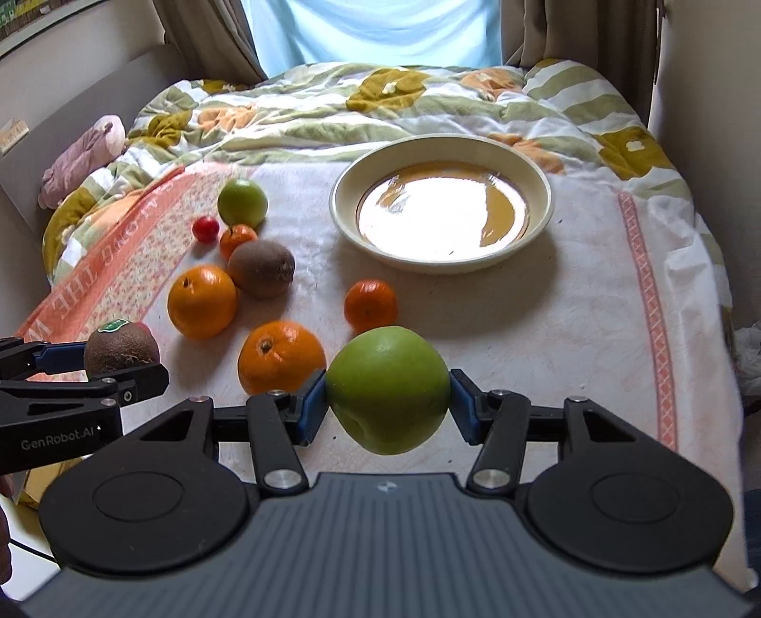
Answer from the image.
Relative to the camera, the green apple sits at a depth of 114 mm.
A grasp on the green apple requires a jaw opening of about 45 mm.
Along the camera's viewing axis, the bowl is 240 mm out.
